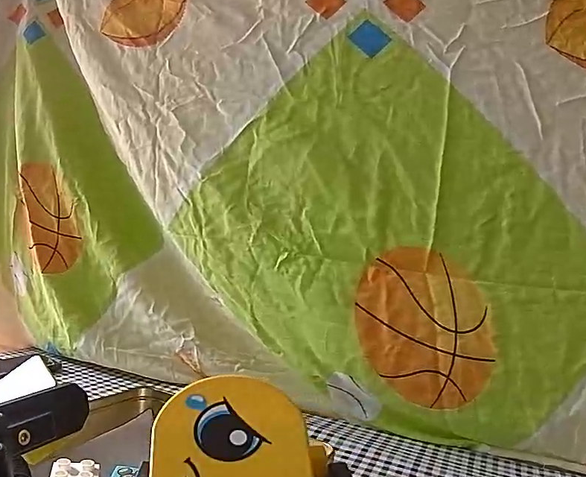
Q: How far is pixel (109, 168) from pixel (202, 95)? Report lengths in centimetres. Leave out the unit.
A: 16.5
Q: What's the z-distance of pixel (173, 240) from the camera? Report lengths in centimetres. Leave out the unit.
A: 54.3
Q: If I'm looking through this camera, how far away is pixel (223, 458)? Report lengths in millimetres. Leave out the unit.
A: 92
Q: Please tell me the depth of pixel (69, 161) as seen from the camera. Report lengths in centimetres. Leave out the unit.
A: 57.9
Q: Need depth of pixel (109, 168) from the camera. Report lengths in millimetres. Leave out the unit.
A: 577
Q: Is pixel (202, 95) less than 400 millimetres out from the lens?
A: no
